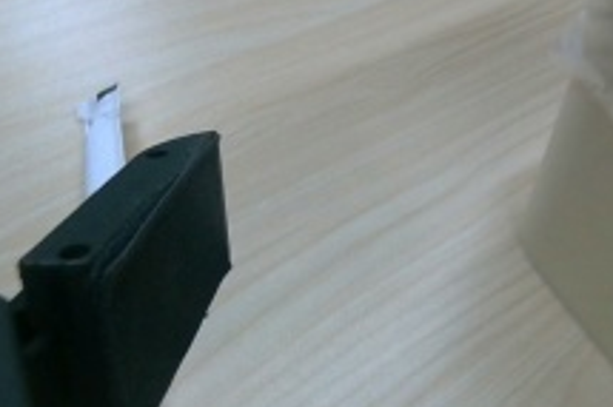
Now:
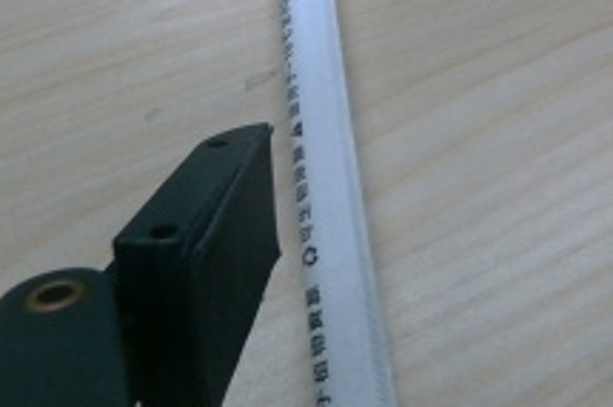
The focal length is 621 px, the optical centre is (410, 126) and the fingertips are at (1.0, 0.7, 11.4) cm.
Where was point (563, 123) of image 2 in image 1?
[317, 307]
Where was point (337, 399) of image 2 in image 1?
out of view
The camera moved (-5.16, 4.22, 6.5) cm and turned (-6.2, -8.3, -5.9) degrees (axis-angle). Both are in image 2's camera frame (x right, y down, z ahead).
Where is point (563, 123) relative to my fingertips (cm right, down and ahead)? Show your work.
Match in image 1: (317, 307)
Lens distortion: small
With the camera's turn undone = (317, 307) rotated by (6.2, 8.3, 5.9) degrees = (395, 229)
Disparity in x = 395 - 563 = -168 px
Pixels from centre = 395 - 410 = -15 px
Depth = (focal length × move right - pixels from centre × move ahead) / disparity = (621 × (-5.16) - (-15) × 6.5) / (-168) = (-3204.36 - (-97.5)) / (-168) = -3106.86 / (-168) = 18.5 cm
Right of the camera = (x - centre x) × depth / focal length = (563 - 410) × 18.5 / 621 = 4.6 cm
Down from the camera = (y - centre y) × depth / focal length = (123 - 126) × 18.5 / 621 = -0.1 cm
Offset = (right, down, depth) - fingertips = (4.6, -0.1, 18.5) - (1.0, 0.7, 11.4) = (3.6, -0.8, 7.1) cm
Between the fingers? no
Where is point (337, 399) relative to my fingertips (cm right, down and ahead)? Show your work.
Match in image 1: out of view, so can't triangulate
Depth by eye ≈ 13.2 cm
Right of the camera = (x - centre x) × depth / focal length = (337 - 410) × 13.2 / 621 = -1.6 cm
Down from the camera = (y - centre y) × depth / focal length = (399 - 126) × 13.2 / 621 = 5.8 cm
Offset = (right, down, depth) - fingertips = (-1.6, 5.8, 13.2) - (1.0, 0.7, 11.4) = (-2.6, 5.1, 1.8) cm
Between the fingers? no
